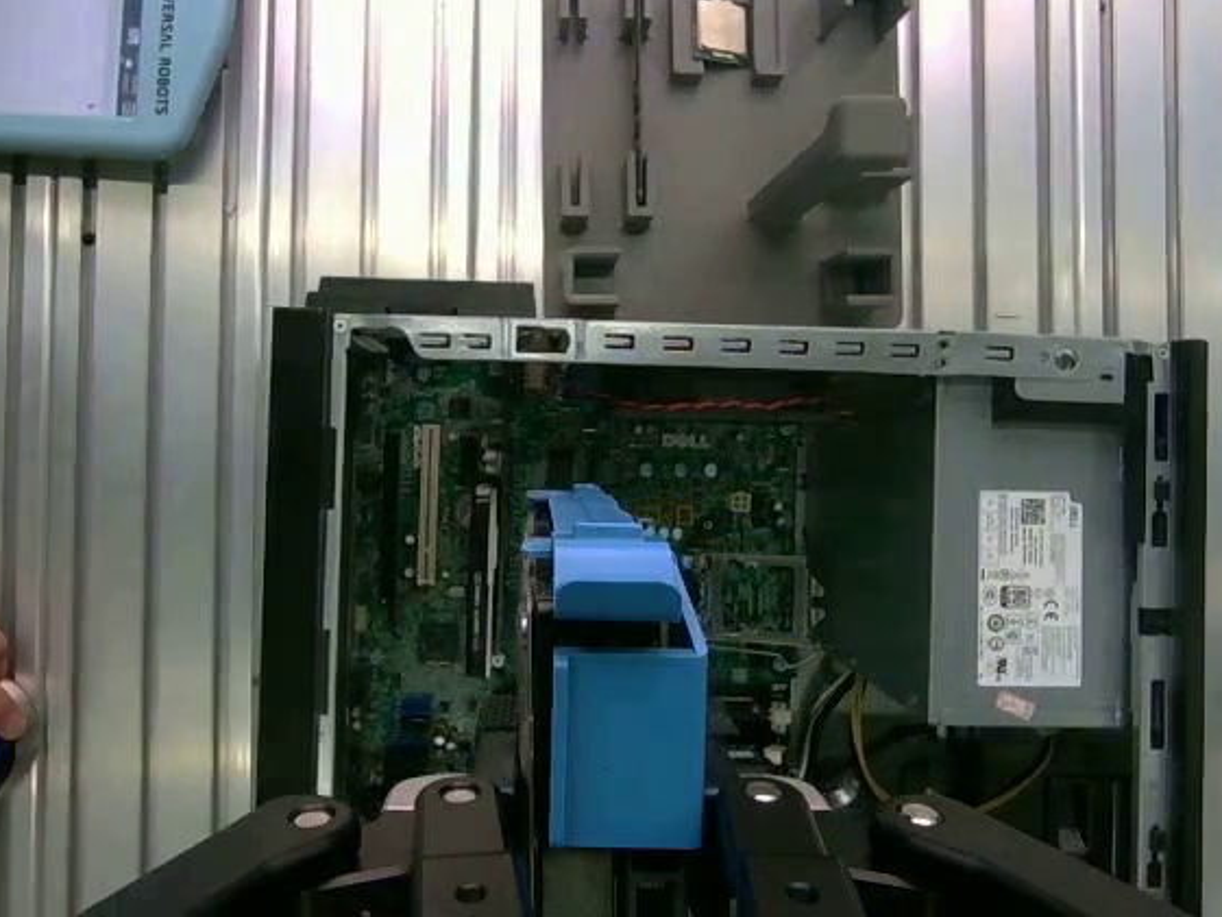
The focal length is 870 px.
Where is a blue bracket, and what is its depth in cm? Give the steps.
Pixel: (628, 719)
Edge pixels: (554, 674), (706, 661)
Size in pixels = √((706 - 554)² + (674 - 661)²) = 153 px
Actual size ≈ 2.1 cm
Distance = focal length × actual size / size in pixels = 870 × 2.1 / 153 = 11.9 cm
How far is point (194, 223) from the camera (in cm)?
49.5
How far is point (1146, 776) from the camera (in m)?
0.331
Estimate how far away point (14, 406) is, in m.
0.490
